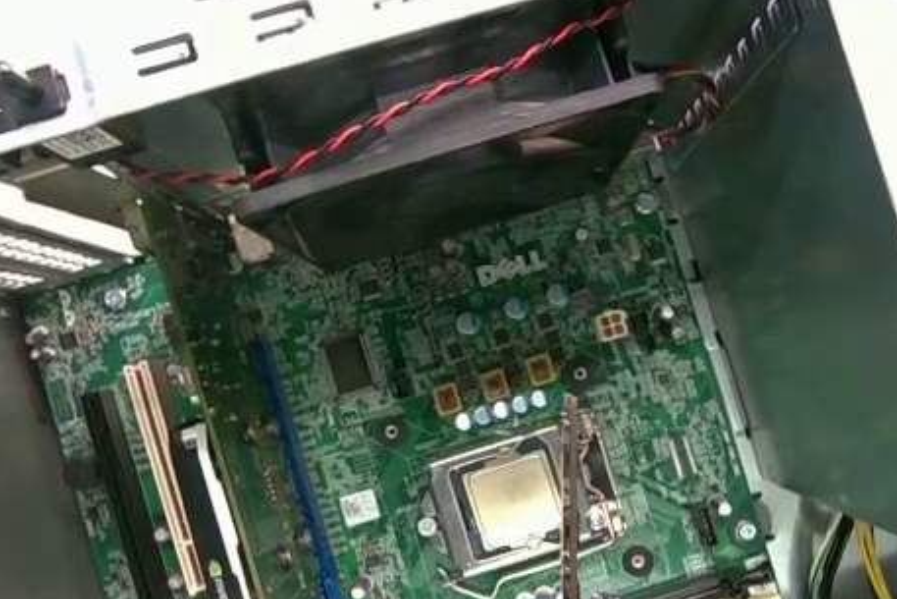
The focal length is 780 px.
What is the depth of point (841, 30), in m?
0.161
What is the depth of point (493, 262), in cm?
29.9
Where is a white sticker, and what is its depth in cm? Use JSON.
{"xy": [360, 505], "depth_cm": 29.3}
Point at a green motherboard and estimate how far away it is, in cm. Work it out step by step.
Location: (377, 391)
Opposite edges: (82, 519), (699, 329)
Span in the image = sqrt((699 - 82)**2 + (519 - 329)**2) = 646 px
Real span ~ 24.3 cm
Distance = focal length * real span / span in the image = 780 * 24.3 / 646 = 29.3 cm
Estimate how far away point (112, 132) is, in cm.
14.7
